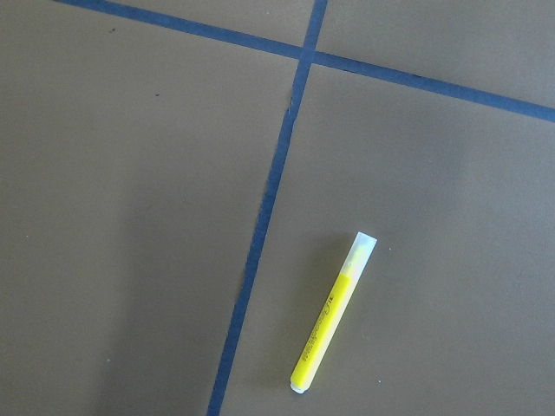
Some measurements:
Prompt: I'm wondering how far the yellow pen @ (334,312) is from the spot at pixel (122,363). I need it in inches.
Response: 6.9 inches

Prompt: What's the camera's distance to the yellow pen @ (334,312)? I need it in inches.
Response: 12.2 inches

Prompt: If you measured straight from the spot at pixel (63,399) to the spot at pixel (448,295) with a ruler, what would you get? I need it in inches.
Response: 12.7 inches

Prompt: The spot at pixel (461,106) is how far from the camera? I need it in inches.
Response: 12.5 inches

